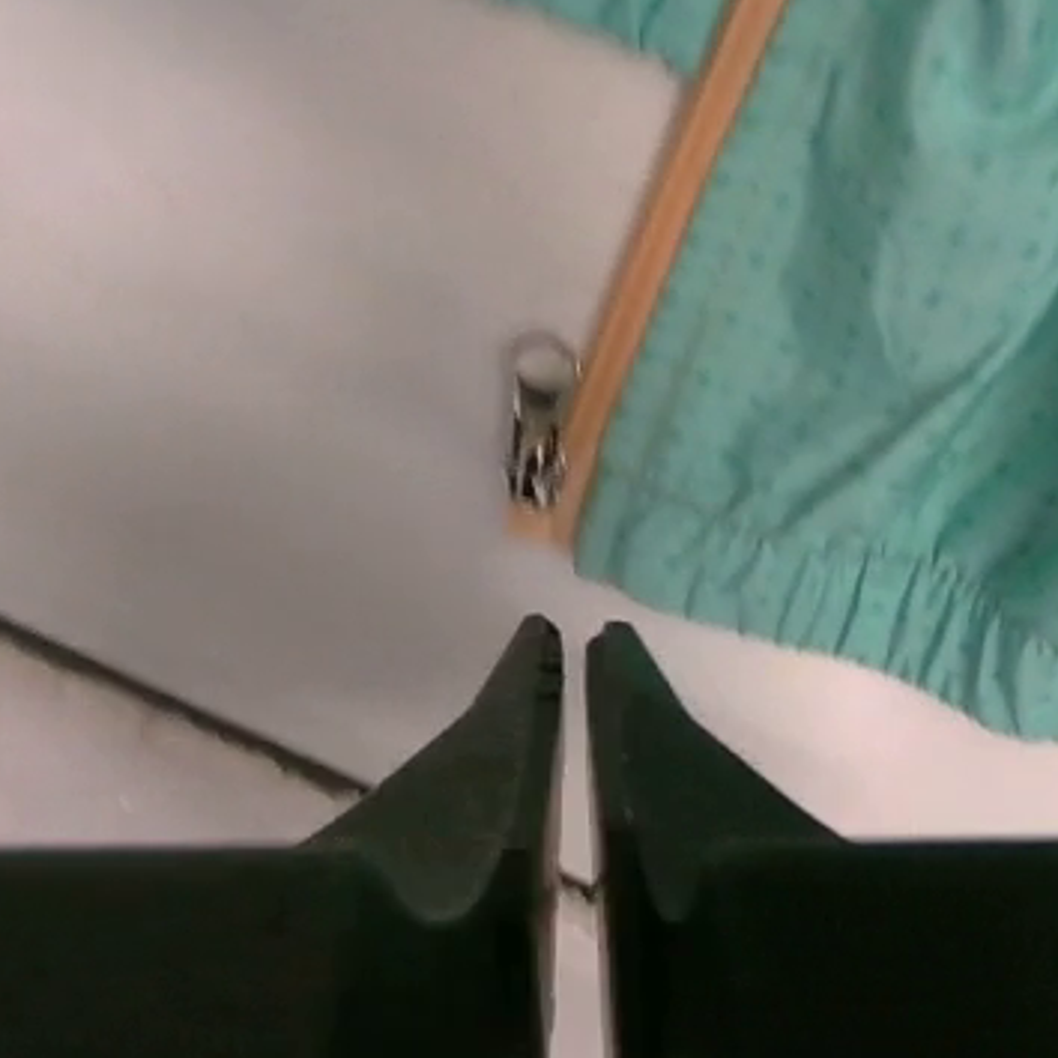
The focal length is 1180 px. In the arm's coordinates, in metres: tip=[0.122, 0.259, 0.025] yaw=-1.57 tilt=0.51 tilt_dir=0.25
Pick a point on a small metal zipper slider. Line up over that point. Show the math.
Small metal zipper slider: pixel (539, 419)
Spot straight below the gripper: (604, 534)
Gap right in the image ≈ -0.010 m
Gap up in the image ≈ 0.017 m
Image right, in the arm's axes = (cos(yaw), sin(yaw)) = (cos(-1.57), sin(-1.57)) = (0.001, -1.000)
Image up, in the arm's axes = (-sin(yaw), cos(yaw)) = (1.000, 0.001)
Move = gap right × image right + gap up × image up = -0.010 × (0.001, -1.000) + 0.017 × (1.000, 0.001) = (0.017, 0.010) m
Target = tip + move = (0.122, 0.259) + (0.017, 0.010) = (0.139, 0.269) m
Distance to move = √(0.017² + 0.010²) = 0.01972 m
Lined up before the move (within 0.02 m)? 0.01972 < 0.02, so yes
